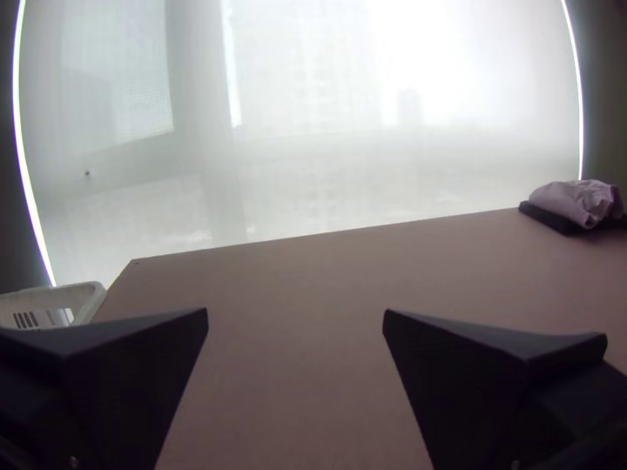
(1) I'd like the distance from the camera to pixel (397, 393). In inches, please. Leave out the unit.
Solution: 8.0
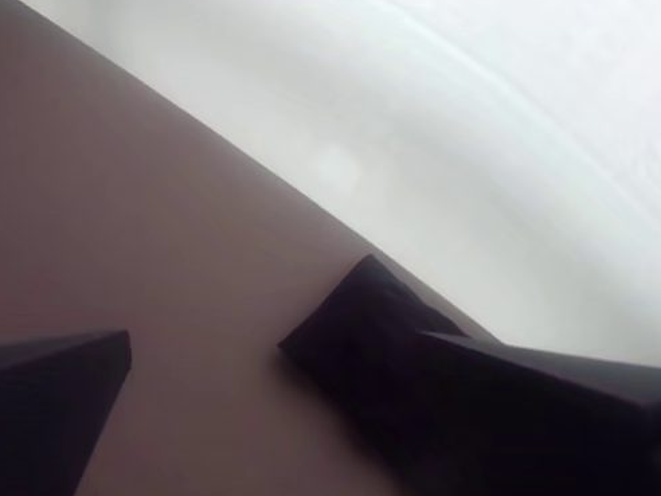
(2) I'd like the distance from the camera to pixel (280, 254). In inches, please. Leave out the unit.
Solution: 22.5
